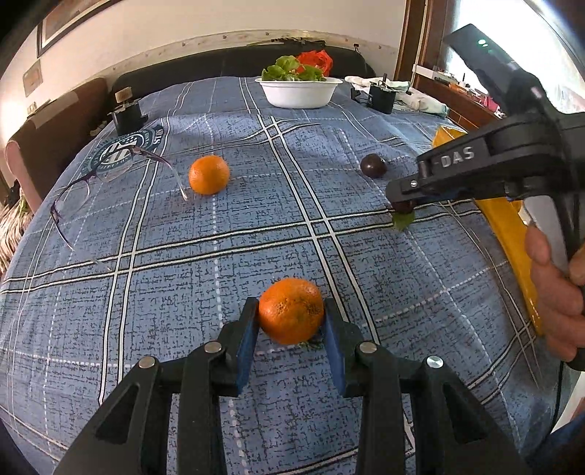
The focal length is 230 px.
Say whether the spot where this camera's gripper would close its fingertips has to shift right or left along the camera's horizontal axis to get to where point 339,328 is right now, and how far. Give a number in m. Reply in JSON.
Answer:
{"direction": "right", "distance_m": 0.021}

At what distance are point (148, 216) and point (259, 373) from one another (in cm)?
16.0

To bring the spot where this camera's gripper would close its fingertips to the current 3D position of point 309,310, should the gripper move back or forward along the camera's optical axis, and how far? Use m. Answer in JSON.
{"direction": "back", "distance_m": 0.028}

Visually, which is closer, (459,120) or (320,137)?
(320,137)

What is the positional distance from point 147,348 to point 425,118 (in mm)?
609

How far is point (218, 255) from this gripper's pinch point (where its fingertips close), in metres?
0.06

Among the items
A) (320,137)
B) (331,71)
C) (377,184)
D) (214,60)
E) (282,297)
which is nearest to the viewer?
(282,297)

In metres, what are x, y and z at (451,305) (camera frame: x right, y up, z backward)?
(0.116, -0.043, -0.128)

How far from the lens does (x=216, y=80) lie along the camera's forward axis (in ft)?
1.63

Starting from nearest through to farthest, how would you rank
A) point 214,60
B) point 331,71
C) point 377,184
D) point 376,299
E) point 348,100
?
1. point 376,299
2. point 377,184
3. point 348,100
4. point 214,60
5. point 331,71

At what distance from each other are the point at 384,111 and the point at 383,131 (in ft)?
0.45

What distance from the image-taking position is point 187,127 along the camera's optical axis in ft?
0.90

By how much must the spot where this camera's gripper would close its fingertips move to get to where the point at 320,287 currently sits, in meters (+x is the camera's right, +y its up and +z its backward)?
(0.018, 0.009, -0.008)

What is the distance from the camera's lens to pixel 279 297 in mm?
102

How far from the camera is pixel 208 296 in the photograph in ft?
0.43

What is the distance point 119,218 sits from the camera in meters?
0.17

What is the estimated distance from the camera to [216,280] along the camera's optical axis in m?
0.14

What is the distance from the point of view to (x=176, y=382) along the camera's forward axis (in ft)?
0.21

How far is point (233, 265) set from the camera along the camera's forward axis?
0.15m

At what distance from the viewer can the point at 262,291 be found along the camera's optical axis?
0.14m

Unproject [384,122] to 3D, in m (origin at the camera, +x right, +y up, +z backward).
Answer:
(0.160, 0.211, -0.318)

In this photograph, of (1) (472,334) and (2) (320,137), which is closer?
(1) (472,334)

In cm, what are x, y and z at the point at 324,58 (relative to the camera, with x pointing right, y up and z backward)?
(15.4, 85.7, -74.9)

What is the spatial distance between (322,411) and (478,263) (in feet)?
0.59

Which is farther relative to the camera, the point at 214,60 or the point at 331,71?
the point at 331,71

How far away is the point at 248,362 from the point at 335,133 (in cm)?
24.2

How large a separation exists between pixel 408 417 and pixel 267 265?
135 mm
